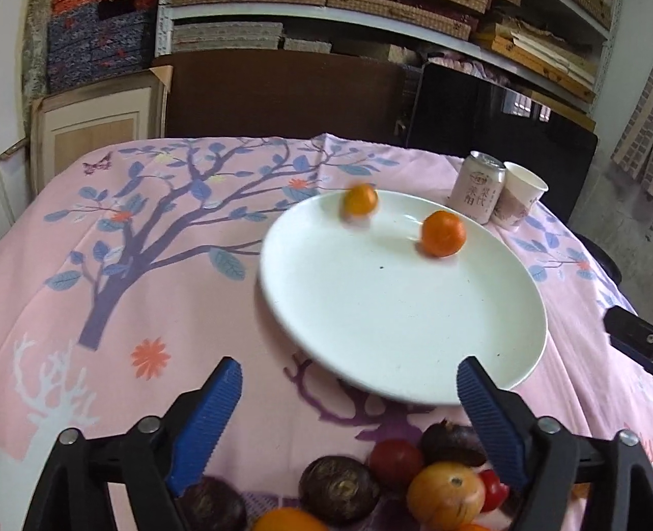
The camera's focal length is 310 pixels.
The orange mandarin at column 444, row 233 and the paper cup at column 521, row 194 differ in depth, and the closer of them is the orange mandarin.
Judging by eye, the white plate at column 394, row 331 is 9.3 in from the camera.
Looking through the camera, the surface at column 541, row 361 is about 9.1 in away.
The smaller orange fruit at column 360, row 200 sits 12.8 in from the camera.
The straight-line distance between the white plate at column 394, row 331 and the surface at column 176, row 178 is 13.3 in.
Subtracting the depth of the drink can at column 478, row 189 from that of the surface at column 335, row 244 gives -2.4 in.
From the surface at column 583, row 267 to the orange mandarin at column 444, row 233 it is 10.0 in.
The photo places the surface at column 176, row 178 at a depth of 14.8 in.
